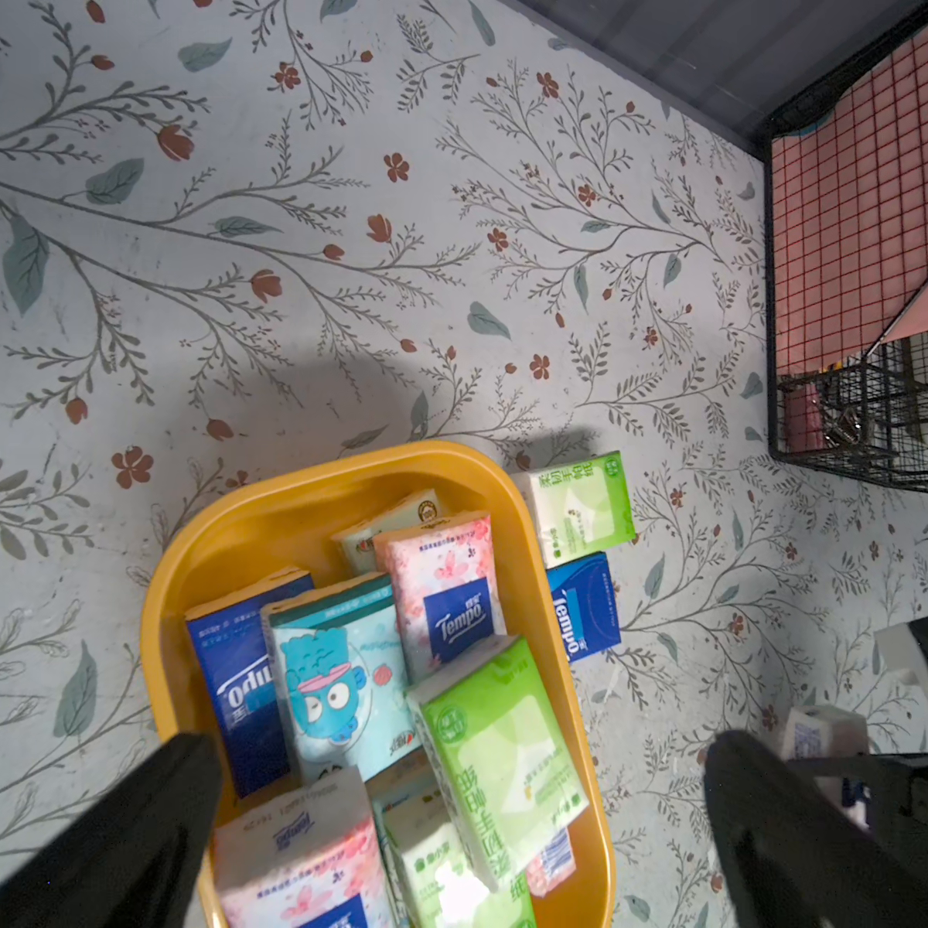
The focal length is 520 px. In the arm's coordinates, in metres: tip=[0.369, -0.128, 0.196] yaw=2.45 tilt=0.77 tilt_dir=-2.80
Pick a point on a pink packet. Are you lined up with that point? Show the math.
Pink packet: at (435, 558)
Where the gripper would land if it went straight down: (317, 657)
Gap right in the picture ≈ 0.049 m
Gap up in the picture ≈ 0.035 m
Picture right, in the arm's axes = (cos(yaw), sin(yaw)) = (cos(2.45), sin(2.45)) = (-0.770, 0.638)
Picture up, in the arm's axes = (-sin(yaw), cos(yaw)) = (-0.638, -0.770)
Move = gap right × picture right + gap up × picture up = 0.049 × (-0.770, 0.638) + 0.035 × (-0.638, -0.770) = (-0.060, 0.004) m
Goal = tip + move = (0.369, -0.128) + (-0.060, 0.004) = (0.309, -0.124) m
Distance to move = √((-0.060)² + 0.004²) = 0.060 m
Lined up (within 0.02 m)? 0.060 ≥ 0.02, so no
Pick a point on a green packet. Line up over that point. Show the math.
Green packet: at (482, 710)
Where the gripper would land if it went straight down: (317, 657)
Gap right in the picture ≈ 0.059 m
Gap up in the picture ≈ -0.019 m
Picture right, in the arm's axes = (cos(yaw), sin(yaw)) = (cos(2.45), sin(2.45)) = (-0.770, 0.638)
Picture up, in the arm's axes = (-sin(yaw), cos(yaw)) = (-0.638, -0.770)
Move = gap right × picture right + gap up × picture up = 0.059 × (-0.770, 0.638) + (-0.019) × (-0.638, -0.770) = (-0.033, 0.052) m
Goal = tip + move = (0.369, -0.128) + (-0.033, 0.052) = (0.336, -0.076) m
Distance to move = √((-0.033)² + 0.052²) = 0.062 m
Already lined up (within 0.02 m)? 0.062 ≥ 0.02, so no
